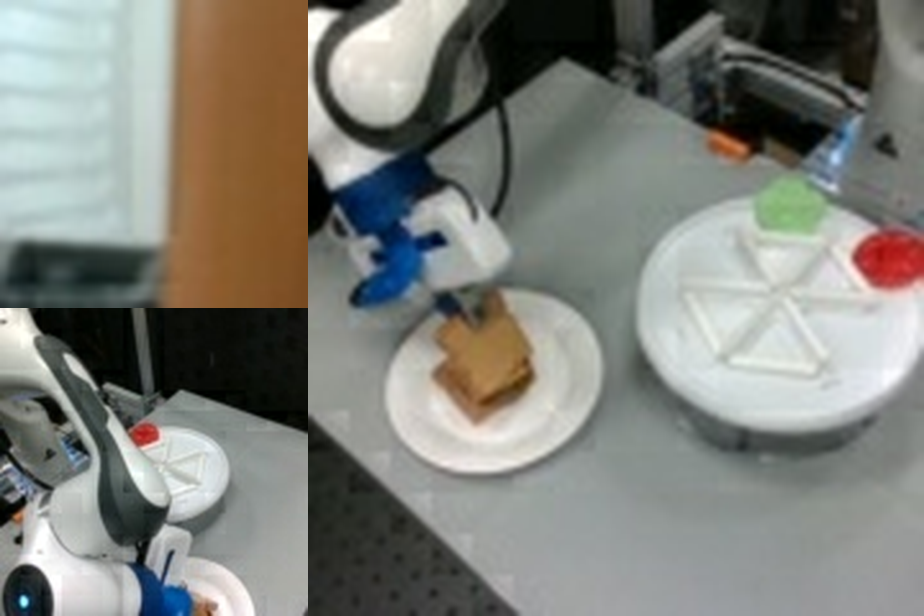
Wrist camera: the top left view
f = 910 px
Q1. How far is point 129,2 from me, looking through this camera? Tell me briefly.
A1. The range from the camera to point 129,2 is 18.2 cm.

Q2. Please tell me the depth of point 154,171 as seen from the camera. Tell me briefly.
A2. The z-distance from the camera to point 154,171 is 18.6 cm.

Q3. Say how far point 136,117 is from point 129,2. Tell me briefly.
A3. The vector from point 136,117 to point 129,2 has a length of 2.3 cm.

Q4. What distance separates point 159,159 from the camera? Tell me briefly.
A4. From where the picture was taken, point 159,159 is about 18.5 cm away.

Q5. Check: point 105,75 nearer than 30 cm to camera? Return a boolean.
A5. true

